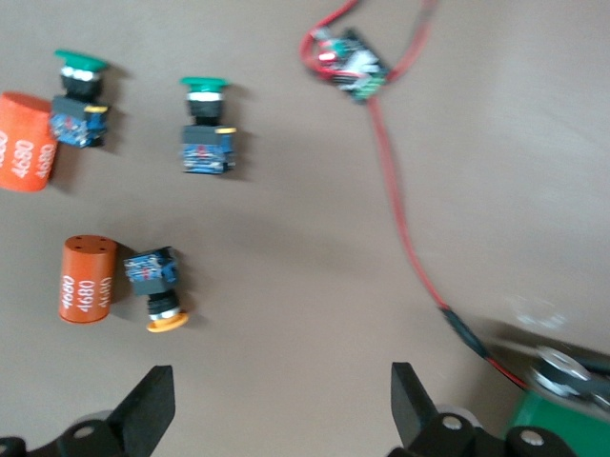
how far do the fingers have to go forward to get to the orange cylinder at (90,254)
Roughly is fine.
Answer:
18 cm
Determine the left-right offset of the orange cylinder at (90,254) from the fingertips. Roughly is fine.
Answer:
Left: 19 cm
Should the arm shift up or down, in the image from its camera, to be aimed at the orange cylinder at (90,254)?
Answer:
Up
